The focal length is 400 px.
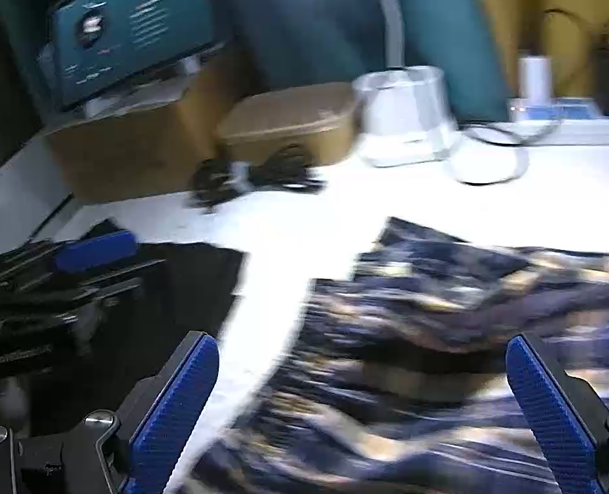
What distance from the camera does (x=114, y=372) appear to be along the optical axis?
268 millimetres

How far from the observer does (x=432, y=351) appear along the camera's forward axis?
0.186 meters

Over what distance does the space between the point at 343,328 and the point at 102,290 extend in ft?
0.399

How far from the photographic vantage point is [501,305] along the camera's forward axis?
0.184 m

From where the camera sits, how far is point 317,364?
19.2 centimetres

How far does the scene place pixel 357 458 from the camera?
0.165m

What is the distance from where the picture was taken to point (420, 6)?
0.328 metres

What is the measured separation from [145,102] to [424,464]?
398 mm

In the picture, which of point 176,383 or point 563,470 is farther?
point 176,383

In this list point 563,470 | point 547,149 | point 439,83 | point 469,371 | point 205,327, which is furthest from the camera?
point 439,83

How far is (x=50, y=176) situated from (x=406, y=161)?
0.532 metres

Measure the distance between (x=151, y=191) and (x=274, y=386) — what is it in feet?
1.287

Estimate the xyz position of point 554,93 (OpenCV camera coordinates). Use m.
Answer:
(0.270, -0.170, 0.362)

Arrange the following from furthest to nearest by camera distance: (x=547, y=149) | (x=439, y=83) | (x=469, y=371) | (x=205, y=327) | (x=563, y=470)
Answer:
(x=439, y=83) > (x=547, y=149) > (x=205, y=327) > (x=469, y=371) > (x=563, y=470)

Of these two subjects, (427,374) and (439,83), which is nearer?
(427,374)

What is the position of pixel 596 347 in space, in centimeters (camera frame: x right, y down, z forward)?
(13.7, 5.0, 15.3)

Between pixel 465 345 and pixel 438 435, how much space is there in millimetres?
48

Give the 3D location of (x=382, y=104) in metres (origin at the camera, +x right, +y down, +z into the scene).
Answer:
(0.080, -0.150, 0.405)

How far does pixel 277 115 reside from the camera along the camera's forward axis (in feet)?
1.417

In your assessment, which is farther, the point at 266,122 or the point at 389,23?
the point at 266,122

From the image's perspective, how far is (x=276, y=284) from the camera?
315 mm

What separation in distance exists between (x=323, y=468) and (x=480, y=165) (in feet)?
1.019

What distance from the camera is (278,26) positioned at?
444 mm
